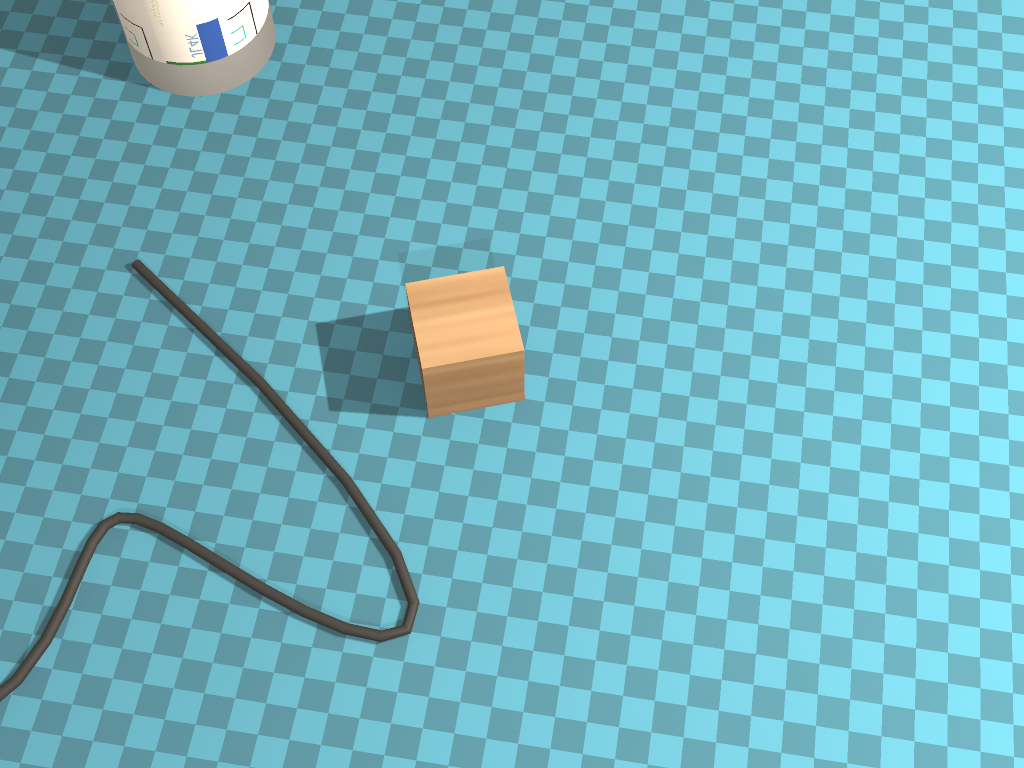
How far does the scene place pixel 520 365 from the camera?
1.243 feet

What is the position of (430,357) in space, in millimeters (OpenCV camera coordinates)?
(-22, -7, 371)

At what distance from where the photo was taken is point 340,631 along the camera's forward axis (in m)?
0.361

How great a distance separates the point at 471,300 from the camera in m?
0.380

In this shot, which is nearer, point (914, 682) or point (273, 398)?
point (914, 682)

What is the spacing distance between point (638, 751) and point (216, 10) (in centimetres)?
25.6

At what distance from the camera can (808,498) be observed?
14.97 inches

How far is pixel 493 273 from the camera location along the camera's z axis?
384mm

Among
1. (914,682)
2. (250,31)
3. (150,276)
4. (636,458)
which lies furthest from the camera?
(250,31)

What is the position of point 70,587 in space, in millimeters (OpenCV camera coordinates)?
(-119, 55, 367)

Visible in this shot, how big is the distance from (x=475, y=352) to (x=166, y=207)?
12.6 centimetres

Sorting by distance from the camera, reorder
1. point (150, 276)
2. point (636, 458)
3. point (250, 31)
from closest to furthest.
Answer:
1. point (636, 458)
2. point (150, 276)
3. point (250, 31)

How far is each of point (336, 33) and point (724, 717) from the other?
0.863ft

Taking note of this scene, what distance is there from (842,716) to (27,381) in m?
0.248

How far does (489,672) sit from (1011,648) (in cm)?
13.7

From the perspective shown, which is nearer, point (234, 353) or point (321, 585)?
point (321, 585)

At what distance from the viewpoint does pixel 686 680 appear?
355 millimetres

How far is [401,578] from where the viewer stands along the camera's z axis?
367mm

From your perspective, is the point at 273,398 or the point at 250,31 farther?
the point at 250,31

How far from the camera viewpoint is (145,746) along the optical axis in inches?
13.72

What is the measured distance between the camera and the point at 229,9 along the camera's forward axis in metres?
0.429

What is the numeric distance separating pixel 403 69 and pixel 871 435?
0.646 feet

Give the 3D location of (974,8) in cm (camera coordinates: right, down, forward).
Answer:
(15.9, -12.9, 47.0)
